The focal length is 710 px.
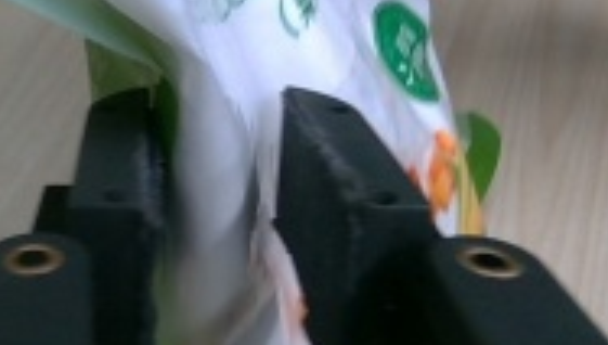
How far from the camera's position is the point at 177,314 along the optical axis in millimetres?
96

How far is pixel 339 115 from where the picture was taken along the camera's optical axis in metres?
0.10

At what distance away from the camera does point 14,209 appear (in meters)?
0.17

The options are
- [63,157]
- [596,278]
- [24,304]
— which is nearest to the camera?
[24,304]

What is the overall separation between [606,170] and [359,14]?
0.14 metres

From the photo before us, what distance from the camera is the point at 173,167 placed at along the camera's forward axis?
3.63 inches

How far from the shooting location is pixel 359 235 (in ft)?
0.26

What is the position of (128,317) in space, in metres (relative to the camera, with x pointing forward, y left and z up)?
(0.076, 0.019, -0.016)

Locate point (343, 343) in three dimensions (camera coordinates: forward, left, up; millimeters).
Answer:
(83, -4, -19)

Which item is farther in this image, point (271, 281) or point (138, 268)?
point (271, 281)

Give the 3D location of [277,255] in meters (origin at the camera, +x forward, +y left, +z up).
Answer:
(0.102, 0.004, -0.012)

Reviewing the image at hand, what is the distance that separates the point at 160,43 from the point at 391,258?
37 millimetres

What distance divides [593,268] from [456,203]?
0.10m

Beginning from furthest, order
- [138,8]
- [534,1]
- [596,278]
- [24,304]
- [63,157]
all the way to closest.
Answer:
[534,1] > [596,278] > [63,157] > [138,8] > [24,304]

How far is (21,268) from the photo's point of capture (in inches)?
2.57

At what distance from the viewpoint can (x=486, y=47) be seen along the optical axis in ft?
0.89

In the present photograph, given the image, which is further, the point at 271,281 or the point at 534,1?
the point at 534,1

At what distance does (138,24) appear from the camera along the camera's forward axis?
0.277 ft

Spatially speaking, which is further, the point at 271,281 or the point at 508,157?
the point at 508,157

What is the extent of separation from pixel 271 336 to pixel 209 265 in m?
0.01

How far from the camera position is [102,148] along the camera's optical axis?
0.08 m

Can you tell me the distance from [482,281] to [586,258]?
0.544ft

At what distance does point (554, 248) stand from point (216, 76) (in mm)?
159
